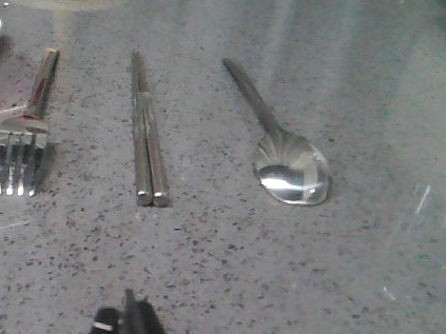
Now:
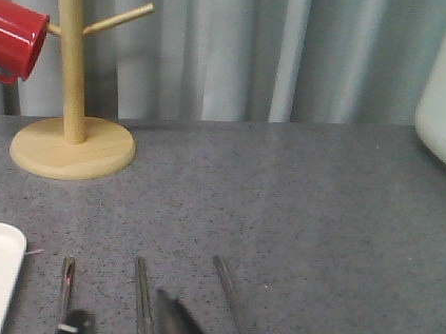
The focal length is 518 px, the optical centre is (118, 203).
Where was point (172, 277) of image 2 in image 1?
[174, 70]
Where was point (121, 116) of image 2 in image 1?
out of view
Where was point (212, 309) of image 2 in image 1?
[221, 94]
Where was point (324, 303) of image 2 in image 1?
[351, 98]
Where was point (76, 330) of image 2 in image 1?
on the gripper
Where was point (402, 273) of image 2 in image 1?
[438, 83]
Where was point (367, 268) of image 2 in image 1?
[399, 77]
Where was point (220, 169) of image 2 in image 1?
[230, 3]
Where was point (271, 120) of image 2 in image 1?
out of view
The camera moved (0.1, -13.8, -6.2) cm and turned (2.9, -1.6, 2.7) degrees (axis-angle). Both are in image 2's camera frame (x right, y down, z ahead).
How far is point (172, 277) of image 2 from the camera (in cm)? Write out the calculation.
Same point in image 1: (174, 70)
Lens distortion: small
Corrected for the turn = (174, 70) rotated by (-2.9, 1.6, -2.7) degrees = (182, 94)
Parallax in y = 94 - 277 = -183 px
Pixels from centre = 94 - 203 = -109 px
Depth = (focal length × move down - pixels from centre × move ahead) / parallax = (518 × (-13.8) - (-109) × (-6.2)) / (-183) = (-7148.4 - 675.8) / (-183) = -7824.2 / (-183) = 42.8 cm
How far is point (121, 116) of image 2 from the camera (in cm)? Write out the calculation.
Same point in image 1: out of view, so can't triangulate
Depth by eye ≈ 69.9 cm
